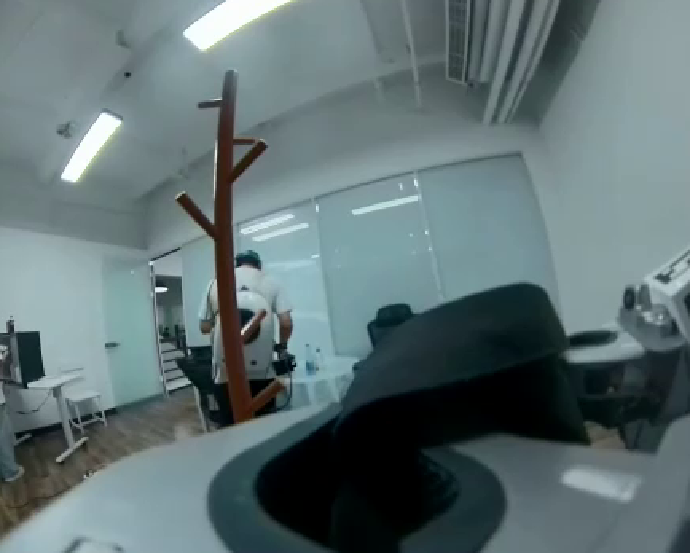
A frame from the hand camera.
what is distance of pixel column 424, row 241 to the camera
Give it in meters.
2.285
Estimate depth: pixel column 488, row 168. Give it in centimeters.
214.0
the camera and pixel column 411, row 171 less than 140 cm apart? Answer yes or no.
No.
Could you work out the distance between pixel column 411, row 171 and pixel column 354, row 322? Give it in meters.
1.682
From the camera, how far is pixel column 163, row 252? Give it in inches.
135.8
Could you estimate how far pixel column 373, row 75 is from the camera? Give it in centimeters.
213.7
